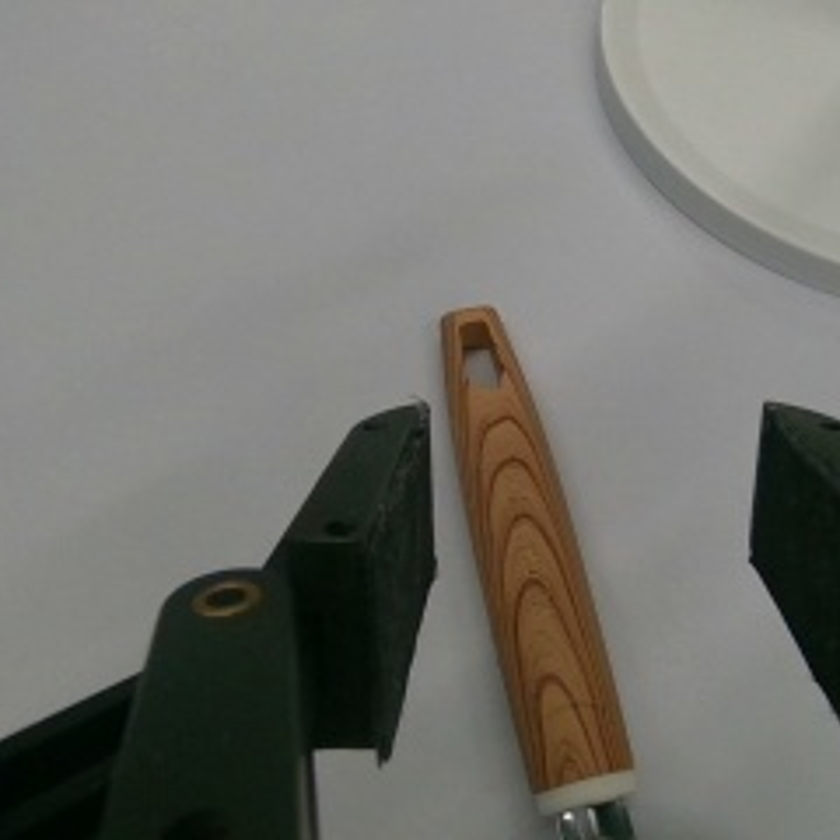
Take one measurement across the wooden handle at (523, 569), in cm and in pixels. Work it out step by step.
Physical span ~ 2.2 cm
Edge pixels: (481, 580), (580, 555)
Apparent span = sqrt((580 - 481)**2 + (580 - 555)**2) = 102 px
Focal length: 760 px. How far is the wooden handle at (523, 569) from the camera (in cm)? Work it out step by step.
Distance = focal length * physical span / apparent span = 760 * 2.2 / 102 = 16.4 cm
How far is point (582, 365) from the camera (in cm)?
20.6
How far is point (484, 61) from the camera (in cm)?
26.1
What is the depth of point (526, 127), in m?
0.247
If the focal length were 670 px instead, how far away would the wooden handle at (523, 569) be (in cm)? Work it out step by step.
Distance = focal length * physical span / apparent span = 670 * 2.2 / 102 = 14.5 cm
